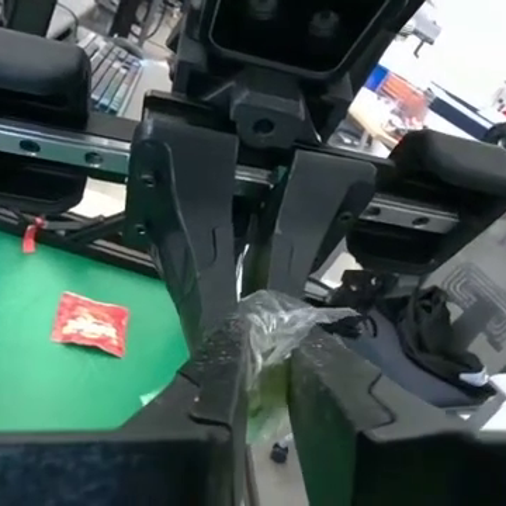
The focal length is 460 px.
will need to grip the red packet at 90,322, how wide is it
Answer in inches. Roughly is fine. 3 inches
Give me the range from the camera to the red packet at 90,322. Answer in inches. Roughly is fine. 21 inches
